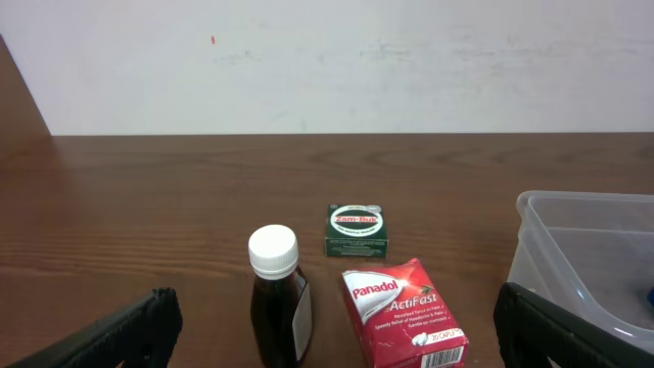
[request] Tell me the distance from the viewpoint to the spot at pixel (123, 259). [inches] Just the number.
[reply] 13.7
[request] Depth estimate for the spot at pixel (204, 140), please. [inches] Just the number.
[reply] 23.9
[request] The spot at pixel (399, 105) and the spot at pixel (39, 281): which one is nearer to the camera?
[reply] spot at pixel (39, 281)
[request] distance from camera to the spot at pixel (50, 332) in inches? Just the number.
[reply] 10.8
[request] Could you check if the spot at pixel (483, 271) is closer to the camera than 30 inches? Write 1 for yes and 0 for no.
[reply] 1
